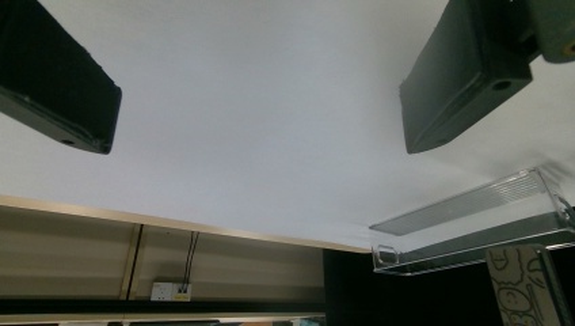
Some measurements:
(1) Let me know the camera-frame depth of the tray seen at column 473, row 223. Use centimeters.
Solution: 37.0 cm
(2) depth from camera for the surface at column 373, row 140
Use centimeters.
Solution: 27.7 cm
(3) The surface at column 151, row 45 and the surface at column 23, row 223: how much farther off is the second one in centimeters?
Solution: 105.6 cm
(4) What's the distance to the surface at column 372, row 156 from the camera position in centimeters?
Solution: 30.3 cm
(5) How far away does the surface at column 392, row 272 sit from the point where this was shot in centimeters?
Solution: 48.8 cm
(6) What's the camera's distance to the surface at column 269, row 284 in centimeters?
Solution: 160.8 cm
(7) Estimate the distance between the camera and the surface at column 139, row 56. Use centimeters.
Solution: 18.1 cm
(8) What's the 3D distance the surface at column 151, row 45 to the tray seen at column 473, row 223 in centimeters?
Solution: 40.0 cm
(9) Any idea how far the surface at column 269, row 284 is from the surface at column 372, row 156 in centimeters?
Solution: 147.9 cm
